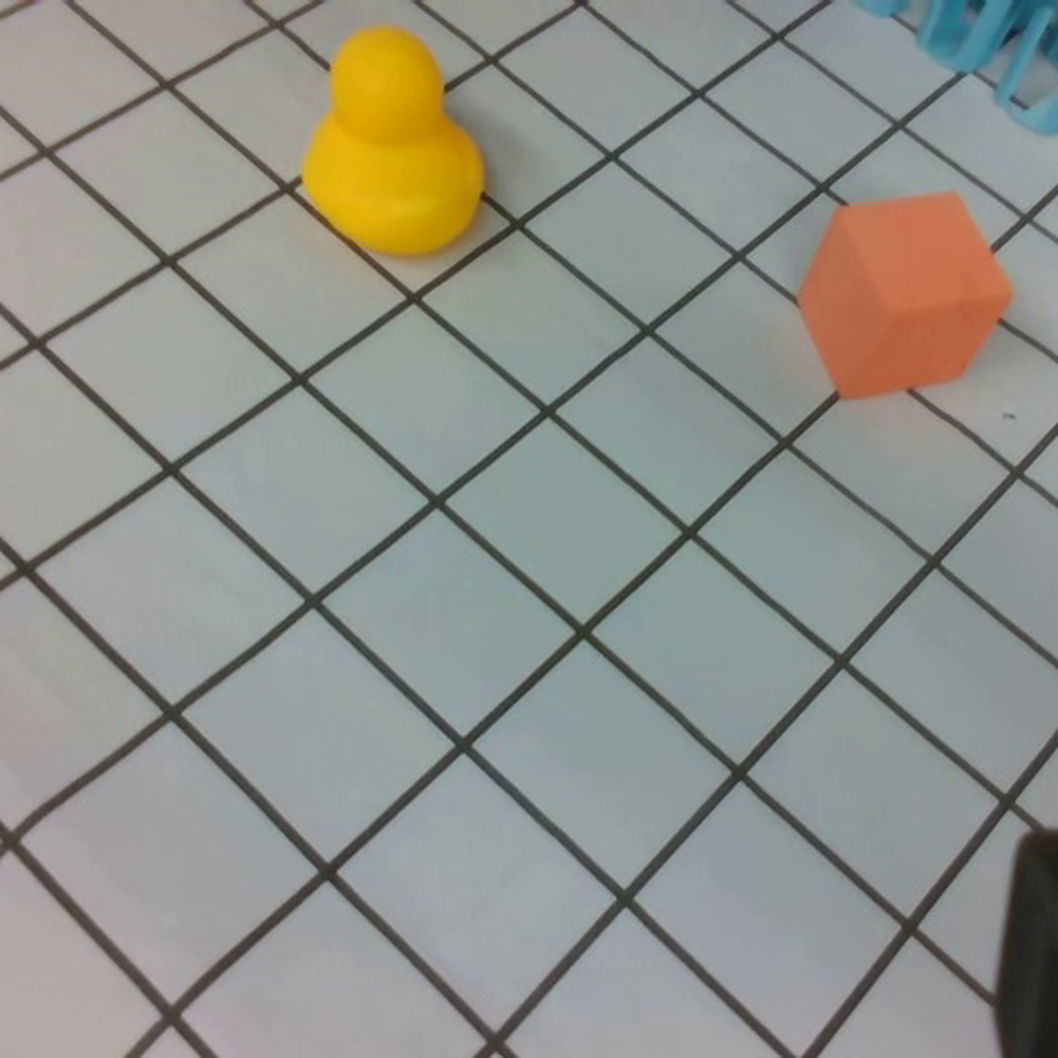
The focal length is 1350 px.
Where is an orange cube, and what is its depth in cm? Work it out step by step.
Position in the image: (906, 294)
Opposite edges: (803, 312), (1005, 273)
Apparent span = sqrt((1005 - 803)**2 + (312 - 273)**2) = 206 px
Actual span ~ 5.4 cm
Distance from the camera = focal length * actual span / apparent span = 1350 * 5.4 / 206 = 35.4 cm
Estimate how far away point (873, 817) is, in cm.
31.4
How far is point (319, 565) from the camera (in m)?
0.324
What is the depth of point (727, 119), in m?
0.421
